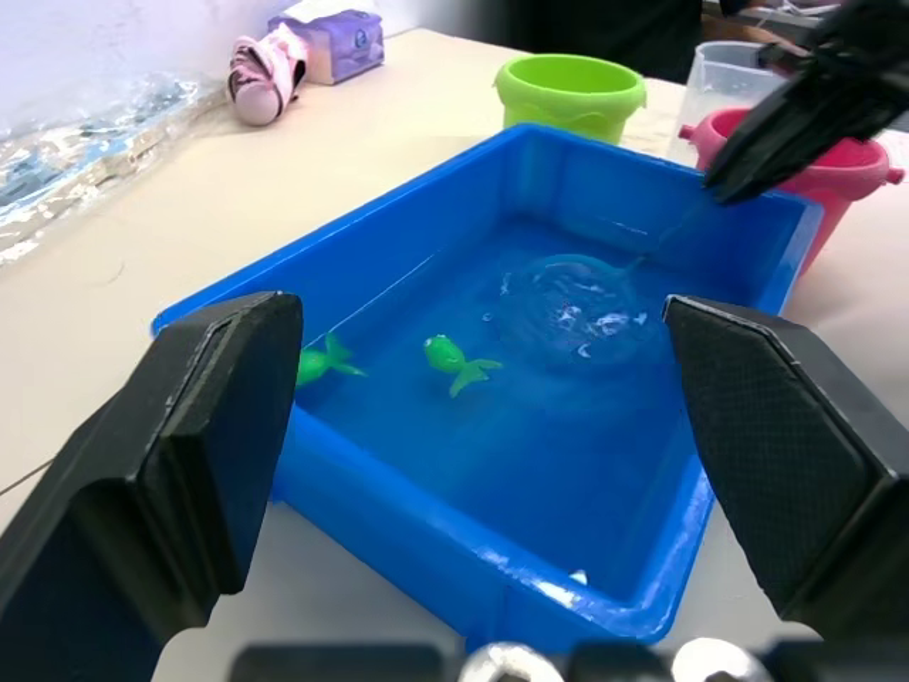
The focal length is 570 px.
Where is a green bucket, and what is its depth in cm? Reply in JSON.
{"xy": [585, 95], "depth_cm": 41.0}
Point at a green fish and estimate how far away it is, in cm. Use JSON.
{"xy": [443, 354], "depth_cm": 29.3}
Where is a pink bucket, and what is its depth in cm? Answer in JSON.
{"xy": [854, 169], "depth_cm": 30.8}
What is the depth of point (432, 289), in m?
0.340
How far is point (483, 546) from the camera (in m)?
0.154
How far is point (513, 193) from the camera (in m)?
0.404
